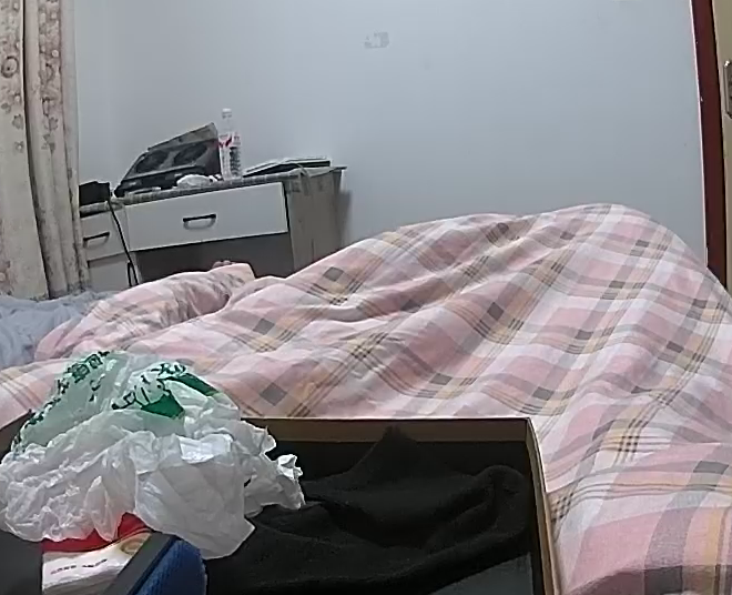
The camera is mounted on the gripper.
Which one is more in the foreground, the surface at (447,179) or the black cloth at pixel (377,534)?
black cloth at pixel (377,534)
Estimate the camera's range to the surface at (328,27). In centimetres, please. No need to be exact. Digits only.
223
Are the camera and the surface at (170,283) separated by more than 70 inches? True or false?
false
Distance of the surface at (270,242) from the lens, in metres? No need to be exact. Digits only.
2.03
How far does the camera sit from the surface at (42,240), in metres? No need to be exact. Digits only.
2.00
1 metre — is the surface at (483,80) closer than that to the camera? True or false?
false
